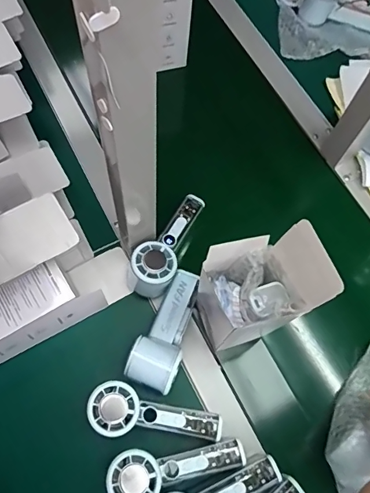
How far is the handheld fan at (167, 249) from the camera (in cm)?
57.1
